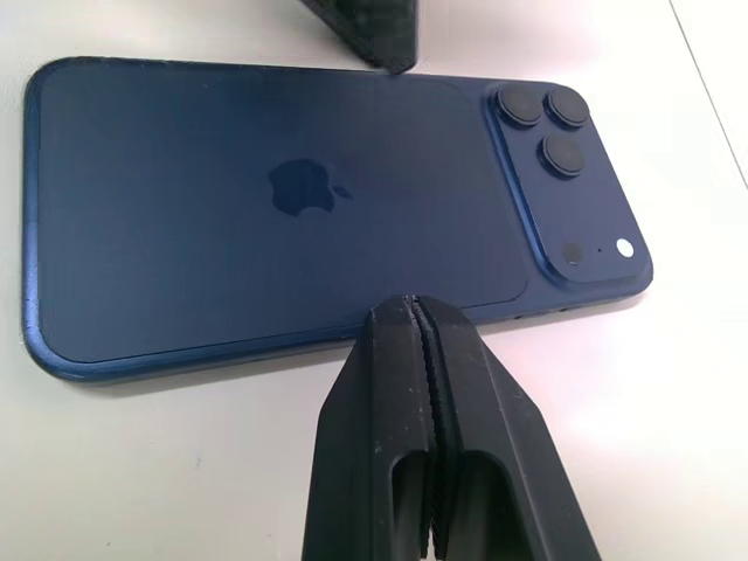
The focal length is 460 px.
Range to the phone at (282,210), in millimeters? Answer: 104 mm
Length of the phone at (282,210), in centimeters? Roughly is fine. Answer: 16 cm
